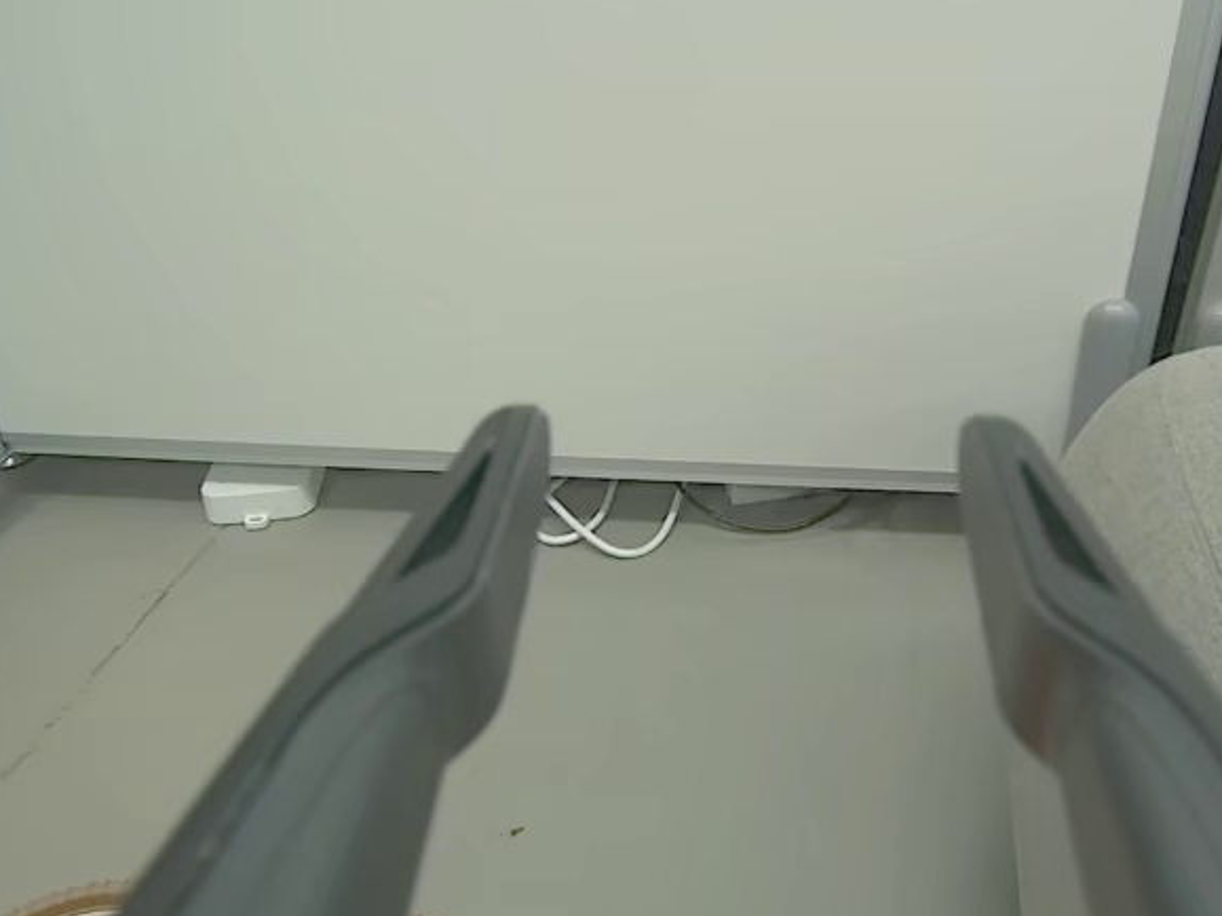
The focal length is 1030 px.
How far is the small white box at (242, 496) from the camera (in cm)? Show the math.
Actual size ≈ 9.5 cm
Edges: (201, 494), (314, 500)
Size in the image = √((314 − 201)² + (500 − 494)²) = 113 px
Depth = focal length × actual size / size in the image = 1030 × 9.5 / 113 = 86.6 cm
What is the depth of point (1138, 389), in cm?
49.3
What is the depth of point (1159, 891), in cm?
6.1
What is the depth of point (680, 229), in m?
0.738
